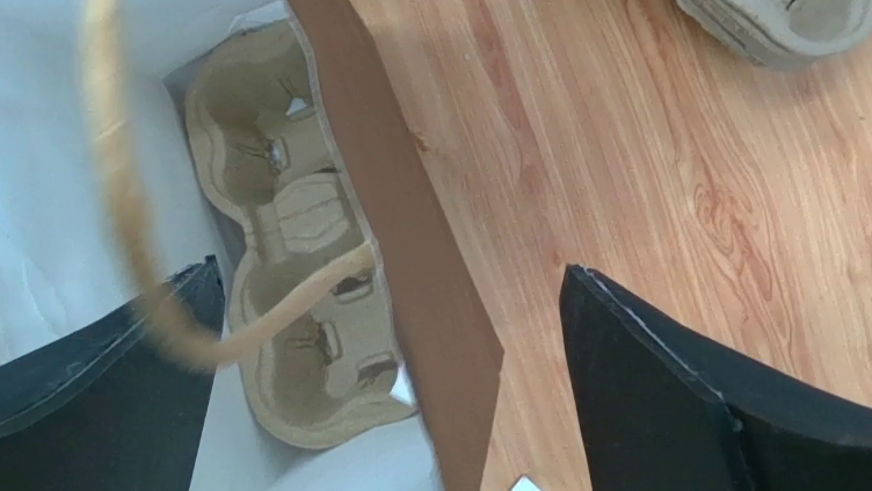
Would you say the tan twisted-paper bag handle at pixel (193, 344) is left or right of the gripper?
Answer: left
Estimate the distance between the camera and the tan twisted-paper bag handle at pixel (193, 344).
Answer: approximately 13.2 cm
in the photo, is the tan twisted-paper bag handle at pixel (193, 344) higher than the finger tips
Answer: no
